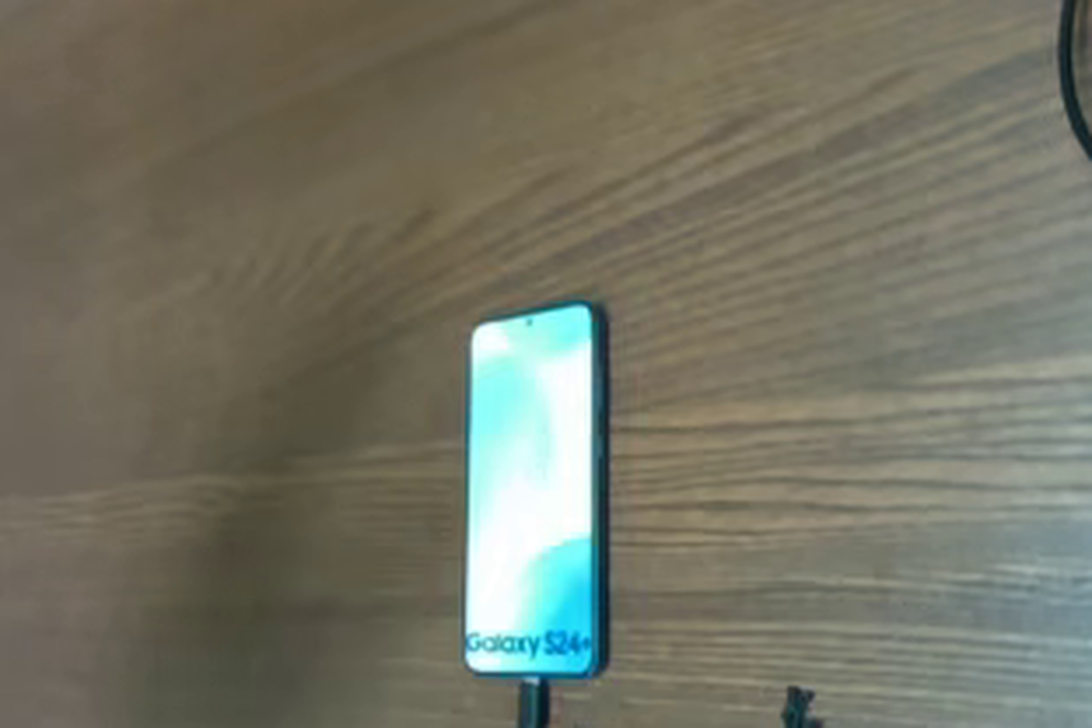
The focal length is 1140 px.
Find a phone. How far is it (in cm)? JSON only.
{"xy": [537, 565], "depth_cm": 48.3}
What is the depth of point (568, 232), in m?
0.514
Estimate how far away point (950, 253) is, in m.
0.410
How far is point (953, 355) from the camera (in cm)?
40.3
